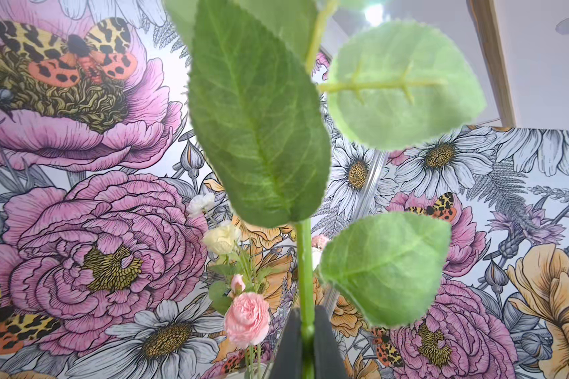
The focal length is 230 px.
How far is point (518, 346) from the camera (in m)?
0.546
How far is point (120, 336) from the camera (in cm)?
49.1
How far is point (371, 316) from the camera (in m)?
0.076
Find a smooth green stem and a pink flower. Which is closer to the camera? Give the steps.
Smooth green stem: pixel (303, 227), depth: about 7.3 cm
Pink flower: pixel (103, 251), depth: about 44.0 cm
Depths: 7.3 < 44.0
Closer to the camera: smooth green stem
